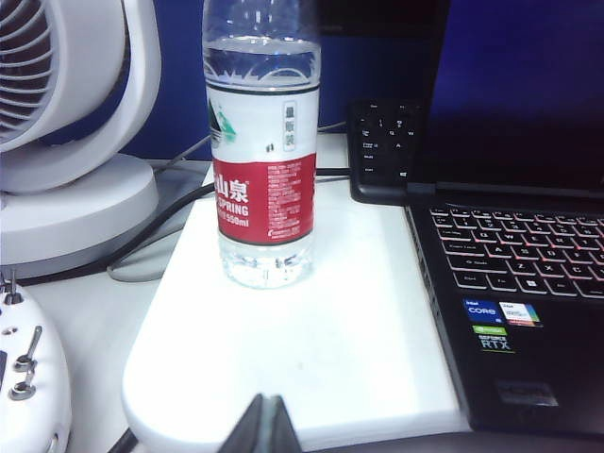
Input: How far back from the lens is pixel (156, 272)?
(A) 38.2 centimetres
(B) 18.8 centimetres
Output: A
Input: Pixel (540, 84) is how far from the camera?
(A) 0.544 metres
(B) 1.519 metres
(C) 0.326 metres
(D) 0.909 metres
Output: C
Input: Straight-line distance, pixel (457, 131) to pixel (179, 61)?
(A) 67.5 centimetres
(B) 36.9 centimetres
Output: B
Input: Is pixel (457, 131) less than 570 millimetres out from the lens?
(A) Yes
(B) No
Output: A
